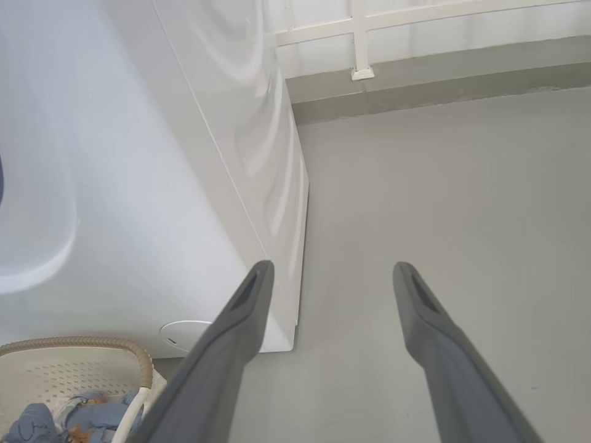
Prompt: Say the depth of the point at [258, 333].
Response: Approximately 8.7 cm.

Prompt: Say the depth of the point at [55, 298].
Response: Approximately 35.6 cm.

Prompt: Say the depth of the point at [218, 185].
Response: Approximately 26.4 cm.

Prompt: Say the depth of the point at [553, 27].
Response: Approximately 92.9 cm.

Prompt: Say the depth of the point at [514, 252].
Response: Approximately 47.3 cm.

Prompt: Say the depth of the point at [249, 33].
Response: Approximately 40.6 cm.

Prompt: What's the distance to the point at [351, 216] from the camera position?
Response: Approximately 64.4 cm.

